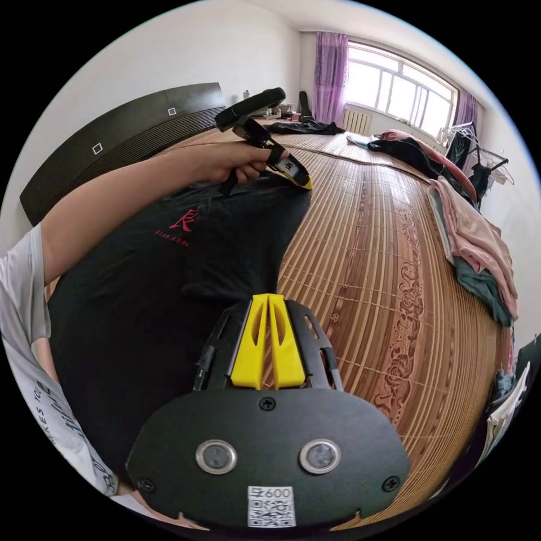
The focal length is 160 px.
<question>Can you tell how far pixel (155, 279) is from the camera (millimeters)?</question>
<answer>268</answer>
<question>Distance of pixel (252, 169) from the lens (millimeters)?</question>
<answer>258</answer>
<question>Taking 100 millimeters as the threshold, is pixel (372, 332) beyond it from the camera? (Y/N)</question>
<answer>Y</answer>
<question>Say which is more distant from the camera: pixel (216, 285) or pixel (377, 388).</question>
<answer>pixel (216, 285)</answer>
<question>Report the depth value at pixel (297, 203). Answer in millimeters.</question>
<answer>335</answer>
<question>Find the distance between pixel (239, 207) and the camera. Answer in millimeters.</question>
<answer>335</answer>
